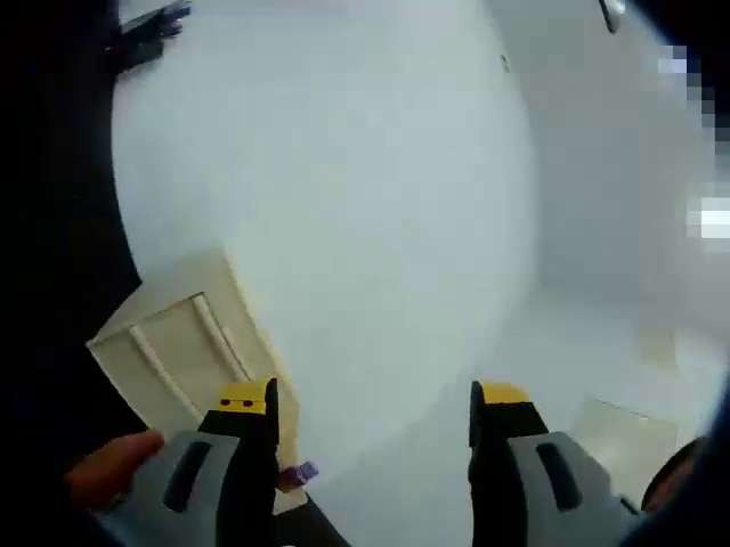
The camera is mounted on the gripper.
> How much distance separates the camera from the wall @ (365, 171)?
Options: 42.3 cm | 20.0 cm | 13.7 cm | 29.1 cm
42.3 cm
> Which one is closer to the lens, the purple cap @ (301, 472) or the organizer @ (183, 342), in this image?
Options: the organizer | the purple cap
the organizer
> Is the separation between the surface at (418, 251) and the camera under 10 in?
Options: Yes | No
No
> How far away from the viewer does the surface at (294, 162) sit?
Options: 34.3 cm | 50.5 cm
34.3 cm
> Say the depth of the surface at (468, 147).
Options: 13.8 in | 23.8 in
23.8 in
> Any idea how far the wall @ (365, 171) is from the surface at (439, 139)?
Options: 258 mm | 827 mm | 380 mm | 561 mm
258 mm
